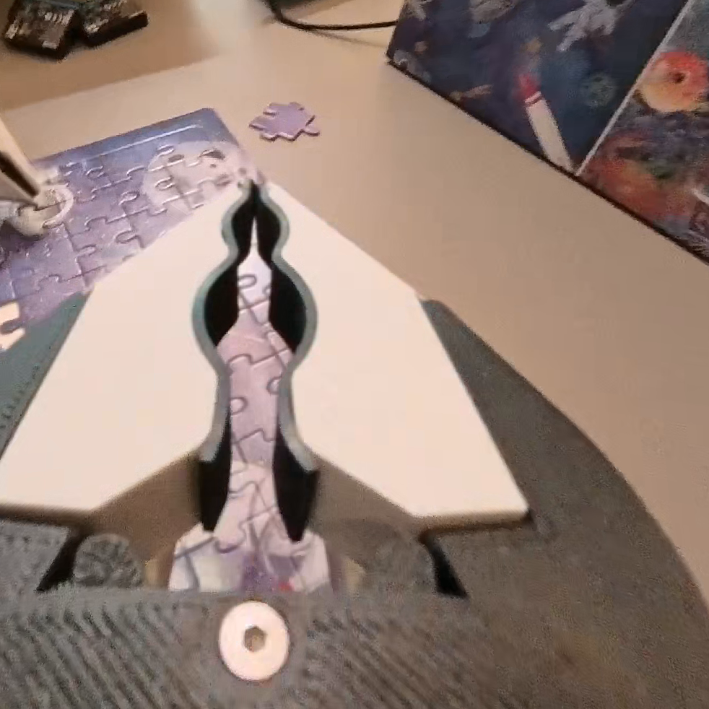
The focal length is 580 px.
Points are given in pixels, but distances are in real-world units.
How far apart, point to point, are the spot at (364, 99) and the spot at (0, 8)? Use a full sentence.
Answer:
The segment joining the spot at (364, 99) and the spot at (0, 8) has a length of 30.8 centimetres.
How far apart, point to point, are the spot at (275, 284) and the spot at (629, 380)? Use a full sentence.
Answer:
The segment joining the spot at (275, 284) and the spot at (629, 380) has a length of 19.7 centimetres.
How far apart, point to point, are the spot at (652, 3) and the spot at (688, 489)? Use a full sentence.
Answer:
The segment joining the spot at (652, 3) and the spot at (688, 489) has a length of 20.6 centimetres.
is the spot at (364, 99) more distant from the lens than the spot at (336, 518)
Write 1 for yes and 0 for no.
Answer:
1
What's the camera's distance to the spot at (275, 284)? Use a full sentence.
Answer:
By my estimate, the spot at (275, 284) is 10.5 centimetres from the camera.
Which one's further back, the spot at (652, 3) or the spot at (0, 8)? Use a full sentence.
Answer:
For the spot at (652, 3) versus the spot at (0, 8), the deeper object is the spot at (0, 8).
